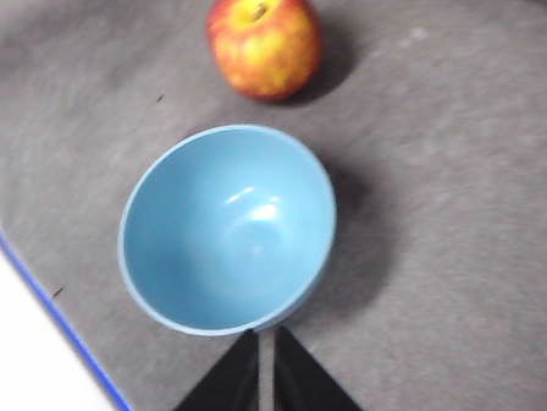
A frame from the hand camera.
I'd like the distance from the camera to the blue strip at pixel (47, 312). A rough figure will do.
361 mm
Where along the depth axis is point (460, 341), counting from the camera? A rough figure will do.
287 mm
Give me the depth of point (222, 107). A rough figure will do.
395 mm
Need depth of point (66, 118) from the camera. A rough figure will do.
429 mm
How much distance lies between point (158, 209) and the blue strip at pixel (47, 312), point to point? A rough figure will do.
110 mm
Find the depth of point (47, 285). A rough figure will do.
370 mm
please estimate depth for point (158, 209)
A rough figure will do.
328 mm
What depth would a depth sensor at the camera report for point (38, 283)? A rough figure will do.
372 mm
